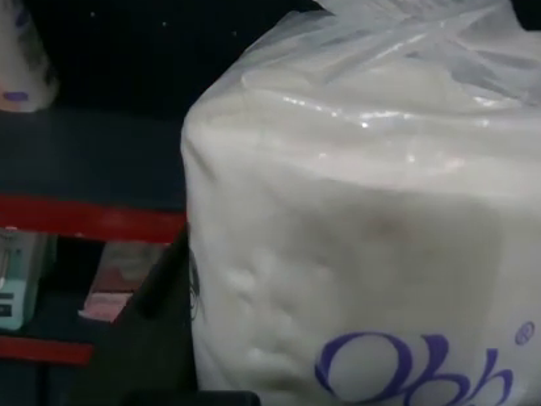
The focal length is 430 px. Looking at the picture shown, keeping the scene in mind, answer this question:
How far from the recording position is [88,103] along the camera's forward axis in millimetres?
560

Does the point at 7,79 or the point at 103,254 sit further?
the point at 103,254

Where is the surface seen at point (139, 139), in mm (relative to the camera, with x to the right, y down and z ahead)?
(-151, -73, 518)

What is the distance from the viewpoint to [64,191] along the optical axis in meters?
0.464

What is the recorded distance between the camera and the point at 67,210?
1.510ft

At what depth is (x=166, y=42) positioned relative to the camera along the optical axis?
594 millimetres

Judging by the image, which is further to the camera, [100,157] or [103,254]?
[103,254]

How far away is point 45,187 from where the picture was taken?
46.7cm

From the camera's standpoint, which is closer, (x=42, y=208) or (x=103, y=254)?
(x=42, y=208)

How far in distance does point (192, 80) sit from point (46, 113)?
0.581 feet

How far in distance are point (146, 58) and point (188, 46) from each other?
5.8 centimetres

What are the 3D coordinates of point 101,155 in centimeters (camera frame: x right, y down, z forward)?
(-18.6, -5.2, 49.9)

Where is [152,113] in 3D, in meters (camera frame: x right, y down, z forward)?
(-0.143, -0.110, 0.547)

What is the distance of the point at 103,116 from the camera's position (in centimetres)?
54.7

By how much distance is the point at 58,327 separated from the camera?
80.9cm

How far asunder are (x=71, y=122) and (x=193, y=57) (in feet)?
0.578

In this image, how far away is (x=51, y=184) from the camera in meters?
0.470

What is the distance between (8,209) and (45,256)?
0.406 meters

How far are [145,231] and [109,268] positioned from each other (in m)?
0.435

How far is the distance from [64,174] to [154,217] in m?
0.116

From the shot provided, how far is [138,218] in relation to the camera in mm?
451
